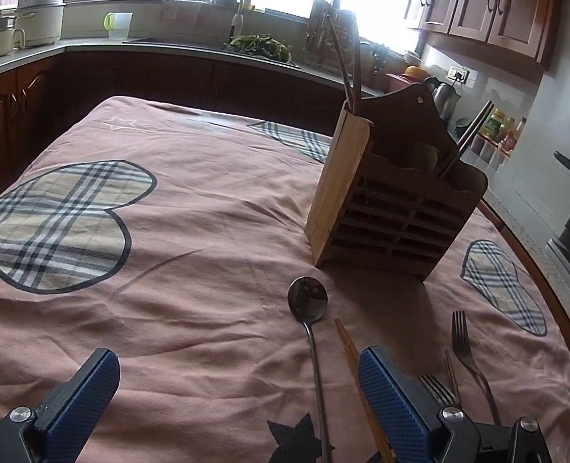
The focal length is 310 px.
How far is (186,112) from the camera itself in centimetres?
52.8

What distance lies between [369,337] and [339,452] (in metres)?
0.101

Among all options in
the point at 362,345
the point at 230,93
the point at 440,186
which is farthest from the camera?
the point at 230,93

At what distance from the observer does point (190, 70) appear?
3.780 ft

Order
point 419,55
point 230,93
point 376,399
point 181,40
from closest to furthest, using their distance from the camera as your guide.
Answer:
point 376,399 → point 230,93 → point 181,40 → point 419,55

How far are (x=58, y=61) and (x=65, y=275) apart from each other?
4.552ft

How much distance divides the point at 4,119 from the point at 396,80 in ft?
6.219

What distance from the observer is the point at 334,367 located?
7.98 inches

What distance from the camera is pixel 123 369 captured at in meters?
0.149

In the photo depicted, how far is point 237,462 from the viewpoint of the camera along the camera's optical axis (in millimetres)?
131

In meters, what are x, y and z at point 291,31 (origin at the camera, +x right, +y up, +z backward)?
(0.086, 1.161, -1.543)

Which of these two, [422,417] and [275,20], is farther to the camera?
[275,20]

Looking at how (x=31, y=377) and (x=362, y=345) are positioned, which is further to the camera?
(x=362, y=345)

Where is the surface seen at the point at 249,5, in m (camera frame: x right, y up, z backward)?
(-0.140, 1.296, -1.435)

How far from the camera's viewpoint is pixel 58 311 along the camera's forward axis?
0.159 meters

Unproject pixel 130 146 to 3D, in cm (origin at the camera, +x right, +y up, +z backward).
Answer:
(-19.9, 11.7, -36.5)

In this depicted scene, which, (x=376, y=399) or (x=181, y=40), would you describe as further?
(x=181, y=40)

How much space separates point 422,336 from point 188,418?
21.4 centimetres

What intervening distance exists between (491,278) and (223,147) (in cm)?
44.3

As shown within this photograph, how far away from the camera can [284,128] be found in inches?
23.01

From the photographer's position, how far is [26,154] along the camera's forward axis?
0.923 meters

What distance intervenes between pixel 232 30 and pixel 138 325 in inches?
66.71

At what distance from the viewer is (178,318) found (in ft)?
0.628
